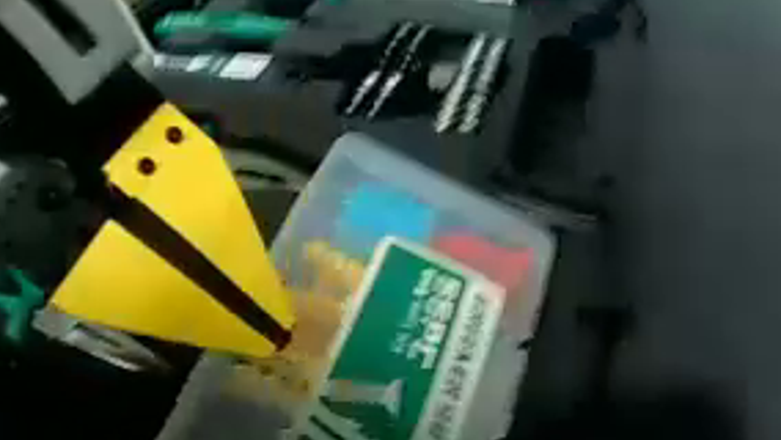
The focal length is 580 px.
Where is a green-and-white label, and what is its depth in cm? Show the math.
Pixel: (380, 430)
Edges: (337, 345), (467, 405)
Span in the image = sqrt((467 - 337)^2 + (405 - 345)^2) = 143 px
True span ≈ 3.5 cm
Distance = focal length * true span / span in the image = 580 * 3.5 / 143 = 14.2 cm
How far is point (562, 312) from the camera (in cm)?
15.0
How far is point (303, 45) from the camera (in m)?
0.277
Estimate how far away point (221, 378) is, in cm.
13.3
